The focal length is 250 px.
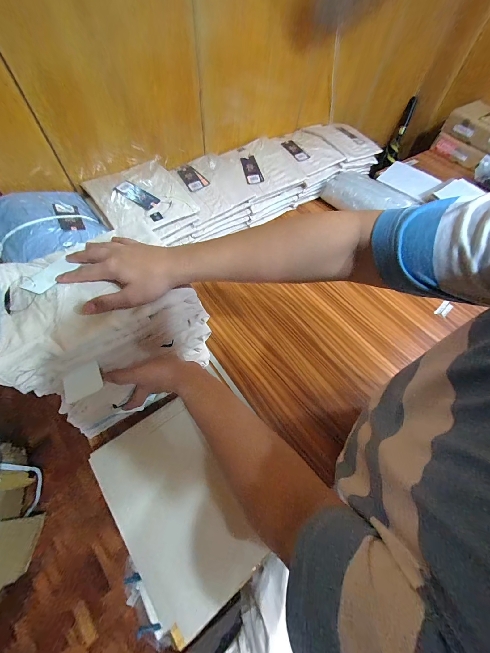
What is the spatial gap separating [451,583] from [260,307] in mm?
564

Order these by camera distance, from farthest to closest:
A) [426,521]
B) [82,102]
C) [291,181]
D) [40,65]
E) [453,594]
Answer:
[291,181]
[82,102]
[40,65]
[426,521]
[453,594]

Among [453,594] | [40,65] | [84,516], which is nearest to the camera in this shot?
[453,594]

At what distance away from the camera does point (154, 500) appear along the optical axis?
384 millimetres

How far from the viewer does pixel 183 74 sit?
24.84 inches

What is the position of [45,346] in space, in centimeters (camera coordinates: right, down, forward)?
(-24.0, 2.4, 29.8)

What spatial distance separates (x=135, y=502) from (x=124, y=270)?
35.2cm

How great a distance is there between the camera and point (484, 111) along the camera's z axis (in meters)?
0.993

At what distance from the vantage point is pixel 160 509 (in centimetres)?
37.7

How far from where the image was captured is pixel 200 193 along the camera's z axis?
0.691 metres

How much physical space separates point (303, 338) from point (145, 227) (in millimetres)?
437

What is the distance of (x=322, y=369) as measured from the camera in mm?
594

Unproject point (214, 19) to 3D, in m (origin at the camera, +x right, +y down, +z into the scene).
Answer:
(-0.108, -1.098, 0.883)

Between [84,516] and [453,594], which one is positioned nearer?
[453,594]

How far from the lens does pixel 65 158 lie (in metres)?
0.595

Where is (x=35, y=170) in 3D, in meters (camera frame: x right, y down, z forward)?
(-0.491, -0.365, 0.578)

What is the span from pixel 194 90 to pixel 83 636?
1.845 metres

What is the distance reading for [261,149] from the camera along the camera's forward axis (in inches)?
31.93

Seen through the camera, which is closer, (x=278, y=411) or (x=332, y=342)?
(x=278, y=411)

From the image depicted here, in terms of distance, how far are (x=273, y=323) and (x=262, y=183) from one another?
43.5 centimetres

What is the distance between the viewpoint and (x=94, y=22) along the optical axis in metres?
0.513

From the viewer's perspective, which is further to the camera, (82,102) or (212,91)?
(212,91)

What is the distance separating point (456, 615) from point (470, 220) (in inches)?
11.07
